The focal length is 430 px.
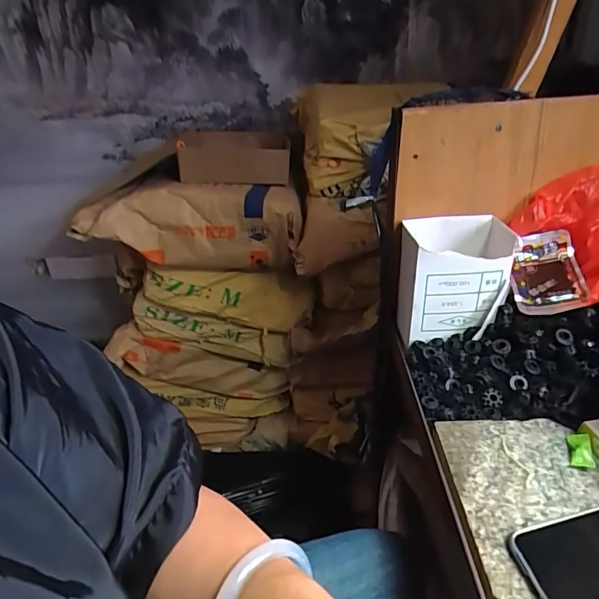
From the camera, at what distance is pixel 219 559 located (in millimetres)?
240

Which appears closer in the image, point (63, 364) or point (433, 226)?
point (63, 364)

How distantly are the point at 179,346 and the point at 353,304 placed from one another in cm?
52.5

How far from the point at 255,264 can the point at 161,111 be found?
2.387 ft

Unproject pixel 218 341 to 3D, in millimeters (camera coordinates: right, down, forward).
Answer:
(-230, 118, 1209)

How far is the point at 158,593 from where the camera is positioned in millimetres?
246

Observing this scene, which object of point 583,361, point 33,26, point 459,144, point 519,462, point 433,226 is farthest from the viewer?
point 33,26

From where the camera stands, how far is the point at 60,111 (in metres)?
1.443

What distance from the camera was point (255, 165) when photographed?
1096mm

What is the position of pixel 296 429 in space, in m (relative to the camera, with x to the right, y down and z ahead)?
(-0.008, 0.410, 1.347)

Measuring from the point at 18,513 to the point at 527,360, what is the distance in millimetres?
478

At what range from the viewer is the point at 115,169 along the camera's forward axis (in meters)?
1.523

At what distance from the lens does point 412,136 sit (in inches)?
19.15

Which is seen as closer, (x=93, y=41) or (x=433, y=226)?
(x=433, y=226)

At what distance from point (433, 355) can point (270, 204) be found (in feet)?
2.009

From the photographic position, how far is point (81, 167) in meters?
1.519

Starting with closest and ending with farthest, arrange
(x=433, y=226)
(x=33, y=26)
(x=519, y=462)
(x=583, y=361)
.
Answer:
(x=519, y=462), (x=583, y=361), (x=433, y=226), (x=33, y=26)

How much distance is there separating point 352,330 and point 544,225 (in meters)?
0.673

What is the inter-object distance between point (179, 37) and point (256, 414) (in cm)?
117.3

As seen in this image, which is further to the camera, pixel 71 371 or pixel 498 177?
pixel 498 177

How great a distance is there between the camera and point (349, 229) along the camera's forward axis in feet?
3.351

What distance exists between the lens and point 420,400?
18.56 inches

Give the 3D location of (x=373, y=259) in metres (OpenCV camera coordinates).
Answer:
(0.181, -0.097, 1.047)
